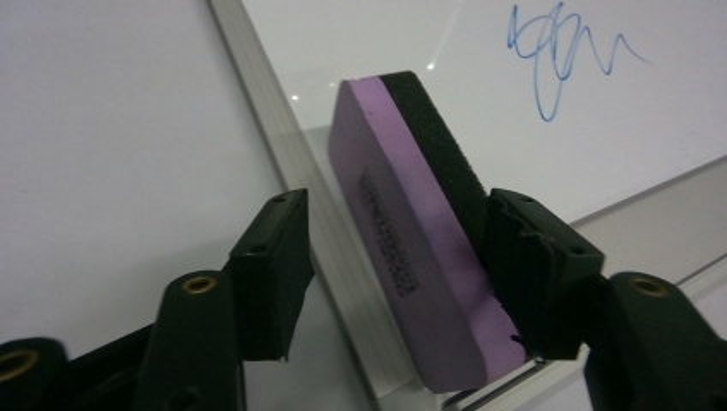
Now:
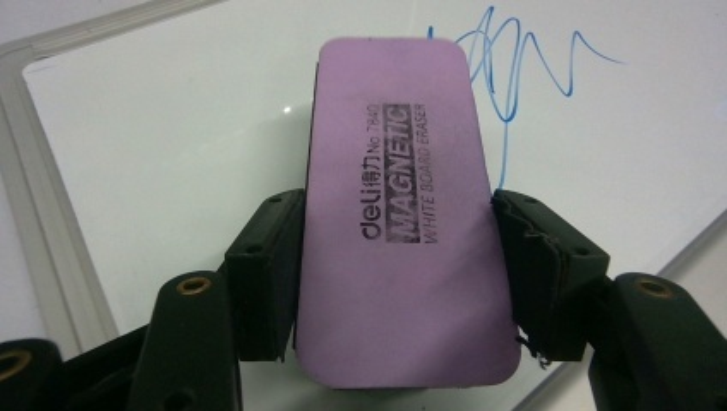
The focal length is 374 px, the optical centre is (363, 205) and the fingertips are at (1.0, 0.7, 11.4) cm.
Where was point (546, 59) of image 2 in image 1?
[595, 46]
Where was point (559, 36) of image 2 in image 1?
[608, 33]
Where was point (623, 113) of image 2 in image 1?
[643, 95]
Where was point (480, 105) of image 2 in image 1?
[545, 65]
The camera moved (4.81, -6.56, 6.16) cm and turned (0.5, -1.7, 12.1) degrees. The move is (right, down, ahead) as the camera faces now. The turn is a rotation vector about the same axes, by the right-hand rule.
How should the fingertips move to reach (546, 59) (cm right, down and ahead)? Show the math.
Match in image 1: (595, 46)
Lens distortion: small
Corrected for the turn = (595, 46) rotated by (-0.5, 1.7, -12.1) degrees = (571, 0)
Parallax in y = 0 - 59 = -59 px
Pixels from centre = 0 - 205 = -205 px
Depth = (focal length * move down - pixels from centre * move ahead) / parallax = (374 * (-6.56) - (-205) * 6.16) / (-59) = (-2453.44 - (-1262.8)) / (-59) = -1190.64 / (-59) = 20.2 cm
Right of the camera ~ 10.0 cm
Down from the camera ~ -8.0 cm
From the fingertips = (right, down, depth) - fingertips = (10.0, -8.0, 20.2) - (1.0, 0.7, 11.4) = (9.0, -8.7, 8.8) cm
Between the fingers? no
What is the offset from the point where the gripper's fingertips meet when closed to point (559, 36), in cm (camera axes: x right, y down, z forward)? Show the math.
Match in image 1: (608, 33)
Lens distortion: small
Corrected for the turn = (608, 33) rotated by (-0.5, 1.7, -12.1) degrees = (581, -16)
Parallax in y = -16 - 36 = -52 px
Pixels from centre = -16 - 205 = -221 px
Depth = (focal length * move down - pixels from centre * move ahead) / parallax = (374 * (-6.56) - (-221) * 6.16) / (-52) = (-2453.44 - (-1361.36)) / (-52) = -1092.08 / (-52) = 21.0 cm
Right of the camera = (x - centre x) * depth / focal length = (559 - 363) * 21.0 / 374 = 11.0 cm
Down from the camera = (y - centre y) * depth / focal length = (36 - 205) * 21.0 / 374 = -9.5 cm
From the fingertips = (right, down, depth) - fingertips = (11.0, -9.5, 21.0) - (1.0, 0.7, 11.4) = (10.0, -10.2, 9.6) cm
Between the fingers? no
